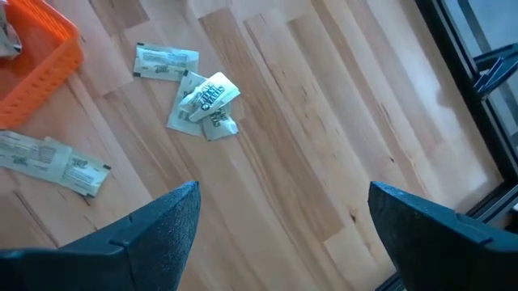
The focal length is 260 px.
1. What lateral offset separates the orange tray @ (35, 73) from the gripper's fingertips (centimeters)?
18.2 to the left
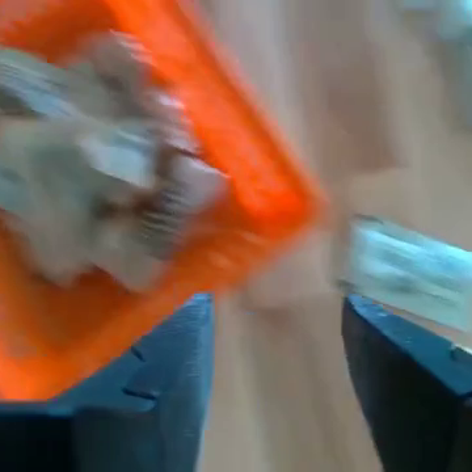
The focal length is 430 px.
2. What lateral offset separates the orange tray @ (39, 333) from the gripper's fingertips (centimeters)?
8.3 to the left
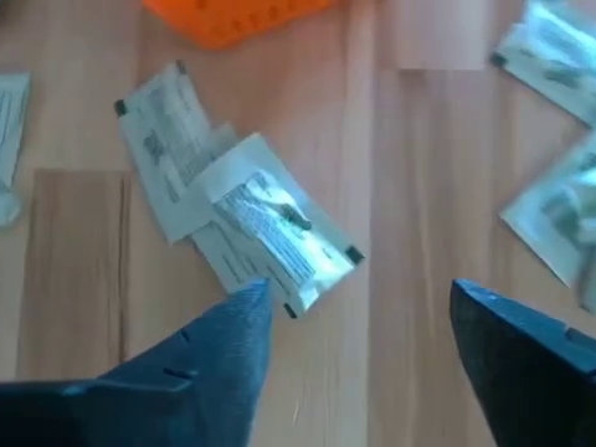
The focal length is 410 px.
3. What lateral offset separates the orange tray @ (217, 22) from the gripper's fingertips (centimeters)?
4.9 to the left
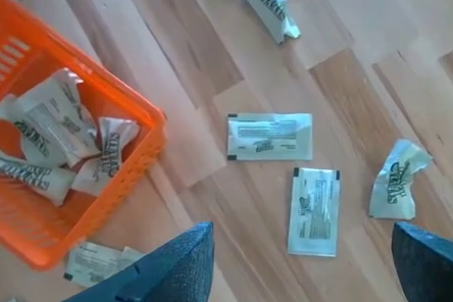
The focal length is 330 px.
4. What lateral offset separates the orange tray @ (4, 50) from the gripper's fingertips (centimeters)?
20.5 to the left
